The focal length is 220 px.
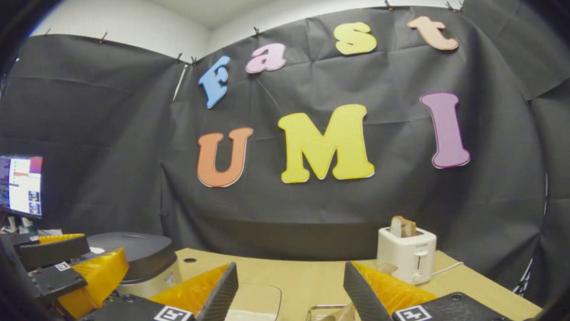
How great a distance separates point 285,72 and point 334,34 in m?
0.355

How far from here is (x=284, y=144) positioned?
34.00 inches

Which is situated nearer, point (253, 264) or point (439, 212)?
point (439, 212)

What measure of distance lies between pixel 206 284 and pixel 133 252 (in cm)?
33.6

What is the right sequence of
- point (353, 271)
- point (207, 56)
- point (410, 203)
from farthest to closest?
point (207, 56) > point (410, 203) > point (353, 271)

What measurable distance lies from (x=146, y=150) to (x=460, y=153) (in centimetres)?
149.0

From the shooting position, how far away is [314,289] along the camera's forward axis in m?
0.500

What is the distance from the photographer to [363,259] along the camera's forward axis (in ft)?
2.225

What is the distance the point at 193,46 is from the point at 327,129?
1815 mm

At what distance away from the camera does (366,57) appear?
770 millimetres

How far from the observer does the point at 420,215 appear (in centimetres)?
61.0

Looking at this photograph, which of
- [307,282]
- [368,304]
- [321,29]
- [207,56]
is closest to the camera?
[368,304]

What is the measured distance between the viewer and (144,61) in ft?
3.275

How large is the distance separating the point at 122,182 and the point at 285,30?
1.322 metres

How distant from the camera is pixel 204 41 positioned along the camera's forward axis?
1.763 m

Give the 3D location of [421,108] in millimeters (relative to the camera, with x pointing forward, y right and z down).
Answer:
(635, 500, -227)

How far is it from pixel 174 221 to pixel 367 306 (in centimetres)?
118.1

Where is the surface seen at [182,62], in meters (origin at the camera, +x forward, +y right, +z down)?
(1.246, -0.759, -0.831)

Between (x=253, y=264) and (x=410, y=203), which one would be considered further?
(x=253, y=264)

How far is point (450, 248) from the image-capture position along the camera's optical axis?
54.5 centimetres

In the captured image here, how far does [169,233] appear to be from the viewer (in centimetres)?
99.9

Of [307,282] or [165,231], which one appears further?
[165,231]

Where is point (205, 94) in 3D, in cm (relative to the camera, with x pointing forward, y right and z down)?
(113.4, -47.4, -45.2)
